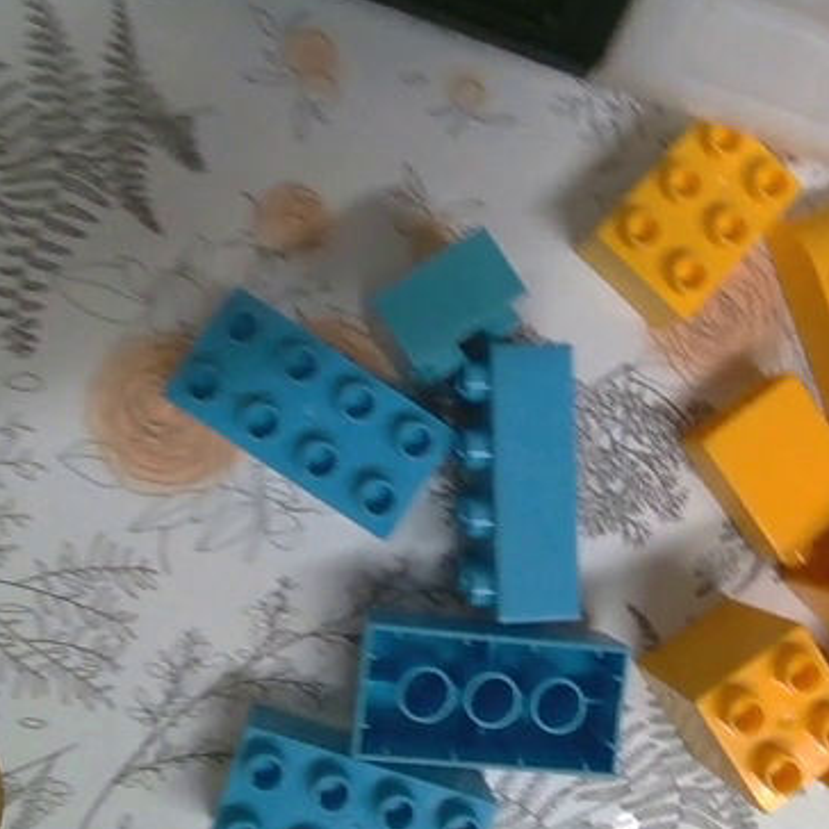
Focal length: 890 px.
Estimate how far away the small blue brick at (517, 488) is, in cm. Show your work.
Physical size ≈ 6.3 cm
Endpoints: (514, 344), (520, 622)
Apparent size = sqrt((520 - 514)^2 + (622 - 344)^2) = 278 px
Depth = focal length * physical size / apparent size = 890 * 6.3 / 278 = 20.2 cm
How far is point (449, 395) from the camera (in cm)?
22.4
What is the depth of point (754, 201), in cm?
22.3
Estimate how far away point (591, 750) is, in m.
0.213
